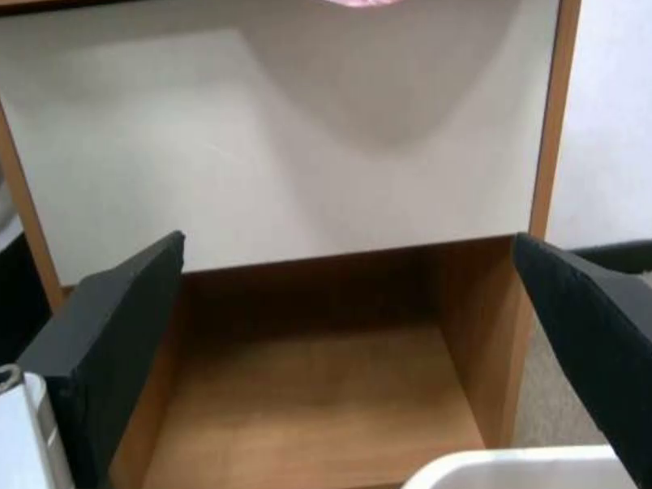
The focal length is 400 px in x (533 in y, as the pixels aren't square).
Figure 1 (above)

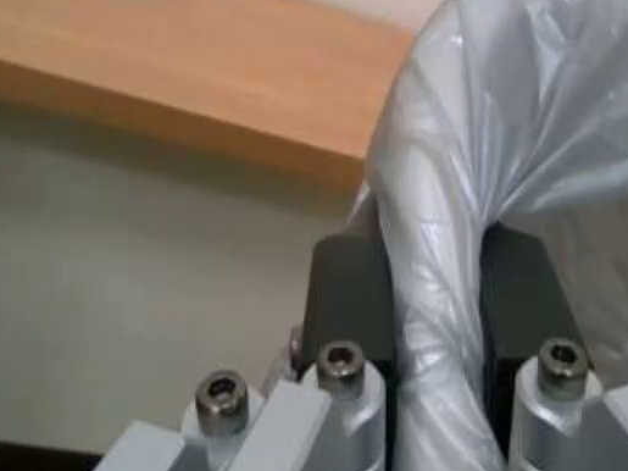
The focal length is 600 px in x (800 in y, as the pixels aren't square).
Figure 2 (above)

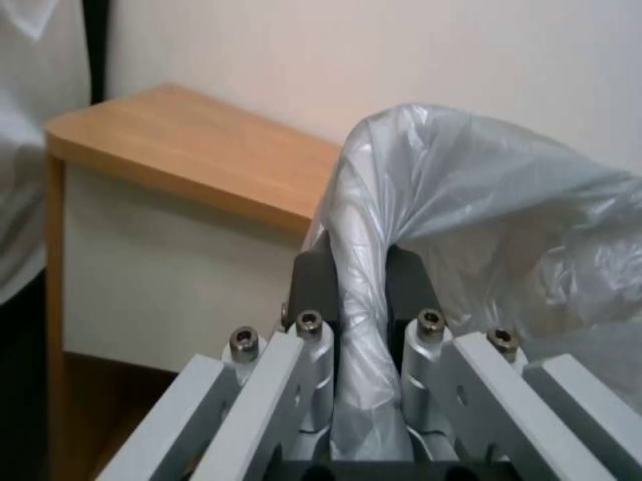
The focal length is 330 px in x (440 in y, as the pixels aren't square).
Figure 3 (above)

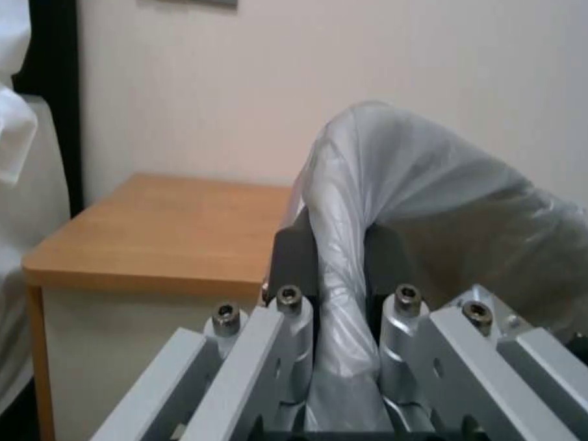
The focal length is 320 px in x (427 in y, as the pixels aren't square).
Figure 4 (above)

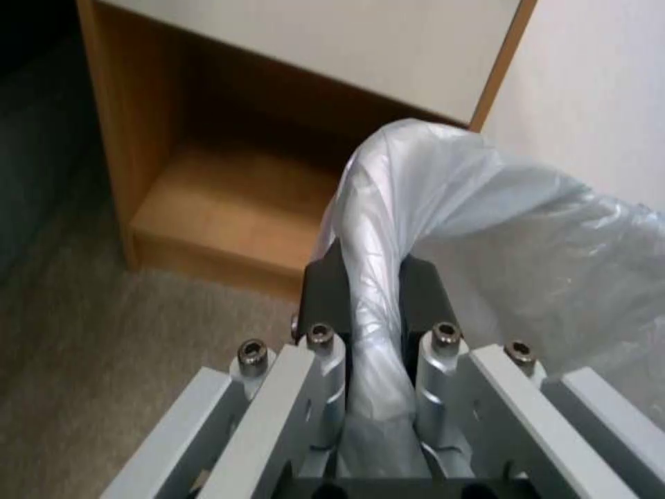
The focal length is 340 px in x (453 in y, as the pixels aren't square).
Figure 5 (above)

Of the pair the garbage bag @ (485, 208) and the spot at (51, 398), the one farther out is the spot at (51, 398).
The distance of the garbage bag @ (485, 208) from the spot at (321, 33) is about 0.216 m.
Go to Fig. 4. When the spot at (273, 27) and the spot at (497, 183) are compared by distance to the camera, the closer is the spot at (497, 183).
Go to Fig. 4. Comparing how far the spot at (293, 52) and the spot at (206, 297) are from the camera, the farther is the spot at (293, 52).
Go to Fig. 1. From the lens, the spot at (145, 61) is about 0.239 m away.
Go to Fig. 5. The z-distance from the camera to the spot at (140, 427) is 0.375 m.
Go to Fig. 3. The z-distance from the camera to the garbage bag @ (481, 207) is 0.121 m.
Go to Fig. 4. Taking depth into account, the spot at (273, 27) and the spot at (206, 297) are 0.419 m apart.
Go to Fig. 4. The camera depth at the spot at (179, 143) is 0.608 m.
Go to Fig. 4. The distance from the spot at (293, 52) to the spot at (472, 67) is 0.370 m.
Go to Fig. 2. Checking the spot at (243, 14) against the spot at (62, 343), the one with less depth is the spot at (62, 343).
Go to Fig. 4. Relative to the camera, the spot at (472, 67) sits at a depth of 0.636 m.
